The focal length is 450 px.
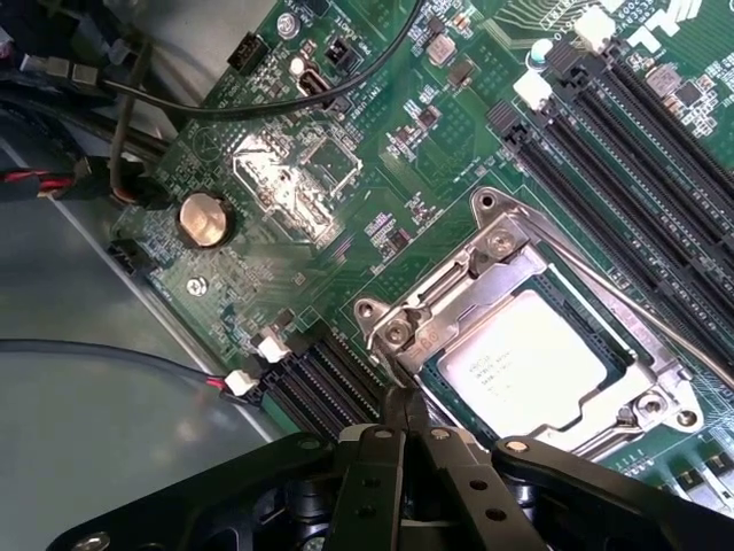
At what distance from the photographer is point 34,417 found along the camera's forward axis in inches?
4.78

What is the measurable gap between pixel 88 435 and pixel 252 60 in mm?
128

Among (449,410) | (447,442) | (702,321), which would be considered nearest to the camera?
(447,442)

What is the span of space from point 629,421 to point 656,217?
6.6cm

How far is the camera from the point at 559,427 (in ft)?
0.483

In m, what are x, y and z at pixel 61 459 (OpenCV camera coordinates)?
(-0.082, 0.048, 0.120)

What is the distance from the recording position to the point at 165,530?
0.241 feet

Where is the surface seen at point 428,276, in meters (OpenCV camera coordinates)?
(0.021, -0.002, 0.153)

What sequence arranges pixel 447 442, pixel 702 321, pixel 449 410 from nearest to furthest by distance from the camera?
pixel 447 442 < pixel 702 321 < pixel 449 410

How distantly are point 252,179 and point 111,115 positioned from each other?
8.0cm

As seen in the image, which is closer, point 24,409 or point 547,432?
point 24,409

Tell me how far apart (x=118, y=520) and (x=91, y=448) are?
63mm

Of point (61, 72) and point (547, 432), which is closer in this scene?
point (61, 72)

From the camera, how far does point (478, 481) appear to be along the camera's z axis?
0.088 m

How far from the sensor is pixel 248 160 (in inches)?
6.45

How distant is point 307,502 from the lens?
9.8 cm

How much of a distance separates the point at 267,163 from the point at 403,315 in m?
0.072

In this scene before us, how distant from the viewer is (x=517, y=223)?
0.141m

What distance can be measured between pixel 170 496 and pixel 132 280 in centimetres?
12.0

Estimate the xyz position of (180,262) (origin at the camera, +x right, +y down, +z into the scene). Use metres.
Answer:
(-0.074, -0.007, 0.180)

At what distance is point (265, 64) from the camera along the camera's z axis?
0.155 meters

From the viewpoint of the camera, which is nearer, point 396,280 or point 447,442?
point 447,442

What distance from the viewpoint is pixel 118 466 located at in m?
0.130
